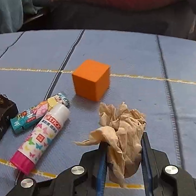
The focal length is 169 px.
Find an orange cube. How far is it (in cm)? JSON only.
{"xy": [91, 79], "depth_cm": 19.1}
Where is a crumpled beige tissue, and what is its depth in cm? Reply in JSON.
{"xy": [123, 134], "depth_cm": 9.9}
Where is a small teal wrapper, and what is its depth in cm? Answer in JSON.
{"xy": [38, 112], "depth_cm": 18.4}
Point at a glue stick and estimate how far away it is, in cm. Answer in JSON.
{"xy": [44, 134], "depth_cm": 15.3}
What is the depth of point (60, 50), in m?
0.299
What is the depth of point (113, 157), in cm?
9.3
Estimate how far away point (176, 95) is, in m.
0.231
